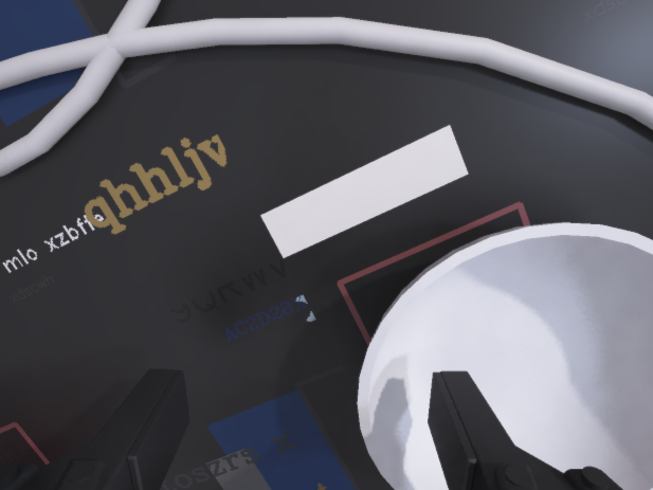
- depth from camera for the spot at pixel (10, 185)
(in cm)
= 12.7
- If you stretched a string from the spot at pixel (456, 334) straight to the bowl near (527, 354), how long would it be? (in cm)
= 2.5
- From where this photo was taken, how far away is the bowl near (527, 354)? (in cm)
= 13.5
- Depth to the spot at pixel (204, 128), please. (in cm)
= 12.1
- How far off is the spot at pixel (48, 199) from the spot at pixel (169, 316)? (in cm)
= 5.3
